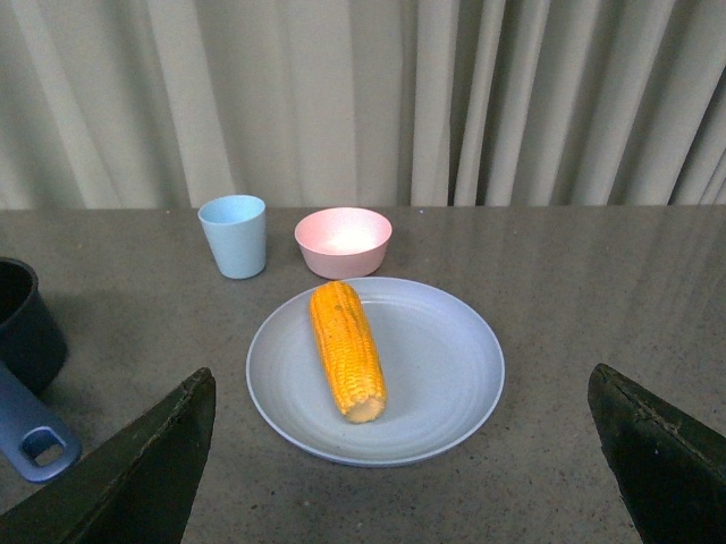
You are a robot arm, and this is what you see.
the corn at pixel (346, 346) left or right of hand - left
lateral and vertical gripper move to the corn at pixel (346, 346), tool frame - left 1 in and down 7 in
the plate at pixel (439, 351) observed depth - 17 in
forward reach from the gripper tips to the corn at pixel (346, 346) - 9 in
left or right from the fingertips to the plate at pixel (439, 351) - right
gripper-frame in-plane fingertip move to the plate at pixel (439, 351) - right 2 in and down 8 in
